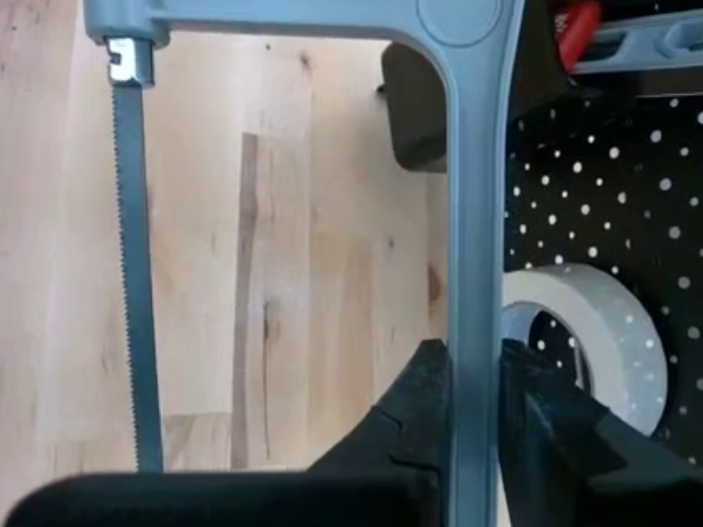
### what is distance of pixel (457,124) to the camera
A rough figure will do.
9 cm

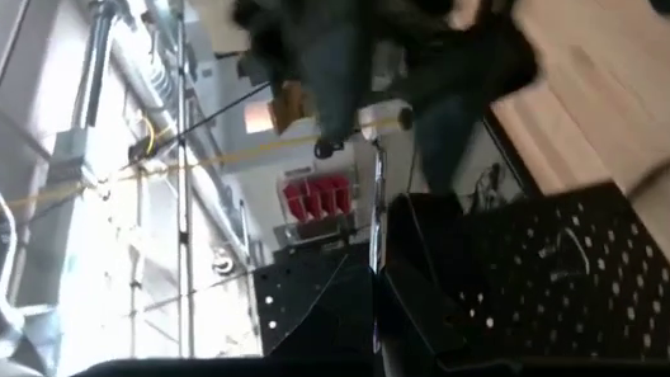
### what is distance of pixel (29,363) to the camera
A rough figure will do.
216 cm

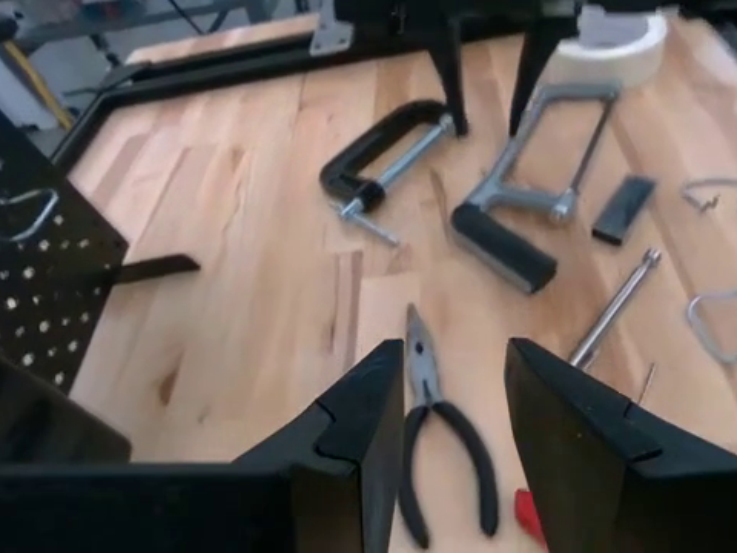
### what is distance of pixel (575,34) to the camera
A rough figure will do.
28 cm

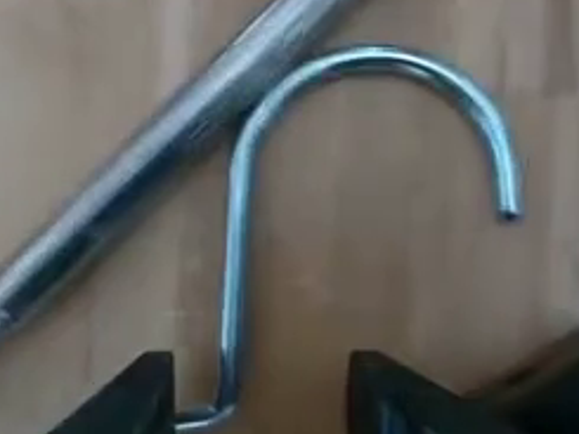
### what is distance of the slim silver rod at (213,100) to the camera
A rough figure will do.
11 cm

